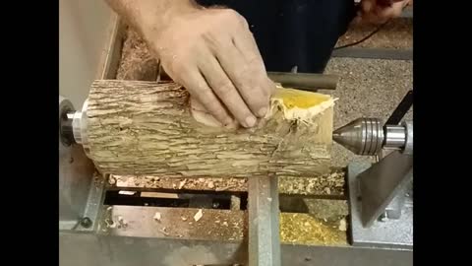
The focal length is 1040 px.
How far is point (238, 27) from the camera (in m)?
1.234
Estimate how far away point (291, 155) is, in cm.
131.8
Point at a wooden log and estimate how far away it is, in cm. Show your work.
Position in the image: (202, 147)
Endpoints: (86, 129), (331, 141)
Span in pixels = sqrt((331 - 86)**2 + (141 - 129)**2) = 245 px
True span ~ 31.0 cm
Distance = focal length * true span / span in pixels = 1040 * 31.0 / 245 = 131.6 cm
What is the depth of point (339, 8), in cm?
163.7
